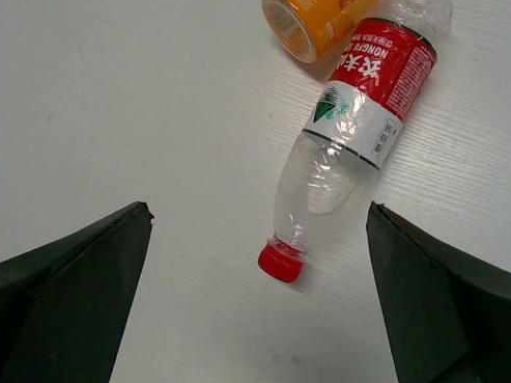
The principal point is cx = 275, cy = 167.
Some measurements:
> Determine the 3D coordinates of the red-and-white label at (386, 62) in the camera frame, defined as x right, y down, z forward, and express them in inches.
(2.9, -2.7, 10.5)
